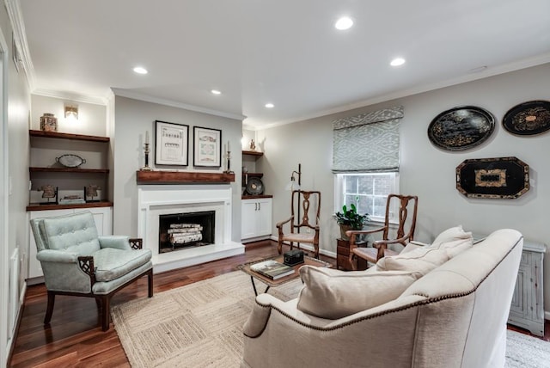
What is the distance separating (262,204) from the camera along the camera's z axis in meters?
5.28

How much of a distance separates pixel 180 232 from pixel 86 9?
3.14 m

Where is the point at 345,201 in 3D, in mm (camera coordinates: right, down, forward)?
(1164, 289, 4141)

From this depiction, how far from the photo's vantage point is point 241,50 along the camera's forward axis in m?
2.34

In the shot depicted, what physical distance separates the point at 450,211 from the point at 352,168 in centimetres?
138

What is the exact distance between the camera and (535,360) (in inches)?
73.5

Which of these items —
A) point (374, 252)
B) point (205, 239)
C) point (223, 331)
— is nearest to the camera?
point (223, 331)

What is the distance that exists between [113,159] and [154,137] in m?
0.62

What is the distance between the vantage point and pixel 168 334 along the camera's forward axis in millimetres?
2127

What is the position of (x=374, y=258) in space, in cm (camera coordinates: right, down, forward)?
(112, 84, 284)

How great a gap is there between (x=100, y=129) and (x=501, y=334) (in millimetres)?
4947

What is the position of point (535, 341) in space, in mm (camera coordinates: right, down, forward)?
(2149, 1300, 2078)

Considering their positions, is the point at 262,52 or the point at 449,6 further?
the point at 262,52

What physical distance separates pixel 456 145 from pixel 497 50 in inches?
38.9

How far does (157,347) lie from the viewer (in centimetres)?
197

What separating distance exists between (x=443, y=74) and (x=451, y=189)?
131 centimetres

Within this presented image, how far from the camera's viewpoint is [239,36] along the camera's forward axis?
6.92ft

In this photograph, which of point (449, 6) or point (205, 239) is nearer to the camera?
point (449, 6)

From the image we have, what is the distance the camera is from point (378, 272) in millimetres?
1154

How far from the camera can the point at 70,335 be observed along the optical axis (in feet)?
6.88

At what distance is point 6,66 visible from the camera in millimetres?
1587

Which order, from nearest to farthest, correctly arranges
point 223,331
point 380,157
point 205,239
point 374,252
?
point 223,331 < point 374,252 < point 380,157 < point 205,239

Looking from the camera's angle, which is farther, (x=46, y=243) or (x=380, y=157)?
(x=380, y=157)
